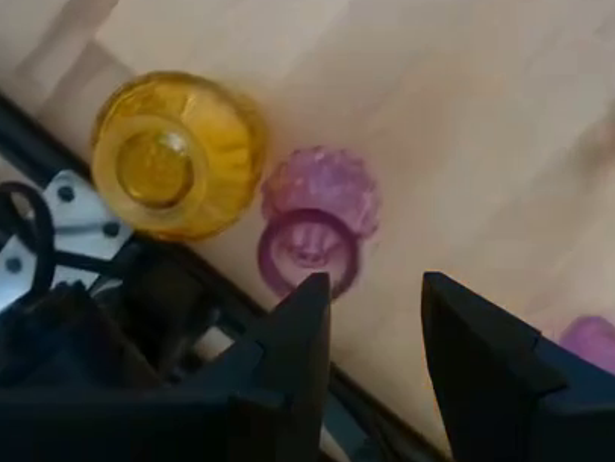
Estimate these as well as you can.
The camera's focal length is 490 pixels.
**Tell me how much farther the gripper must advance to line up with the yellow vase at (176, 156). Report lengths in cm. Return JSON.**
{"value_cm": 8.1}

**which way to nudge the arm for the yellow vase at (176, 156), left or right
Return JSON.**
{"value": "left"}

